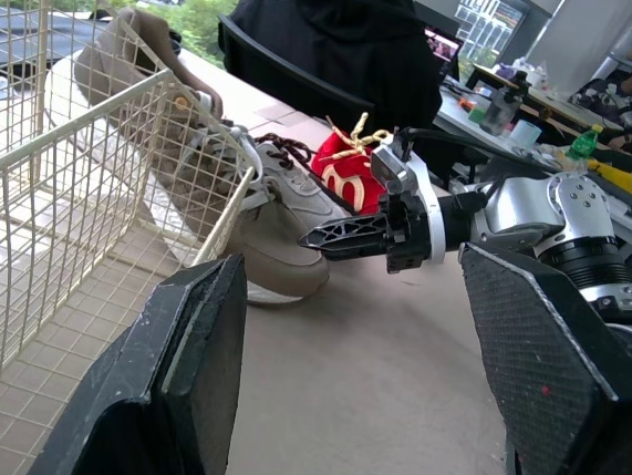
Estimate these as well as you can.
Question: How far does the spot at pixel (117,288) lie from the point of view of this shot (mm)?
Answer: Approximately 282 millimetres.

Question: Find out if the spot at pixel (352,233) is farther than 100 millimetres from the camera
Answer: Yes.

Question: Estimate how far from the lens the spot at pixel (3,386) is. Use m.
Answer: Approximately 0.209 metres.

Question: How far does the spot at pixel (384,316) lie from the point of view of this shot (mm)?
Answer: Approximately 378 millimetres.

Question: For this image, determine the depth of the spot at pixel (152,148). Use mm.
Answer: Approximately 261 millimetres.

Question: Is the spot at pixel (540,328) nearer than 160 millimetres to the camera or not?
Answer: Yes.

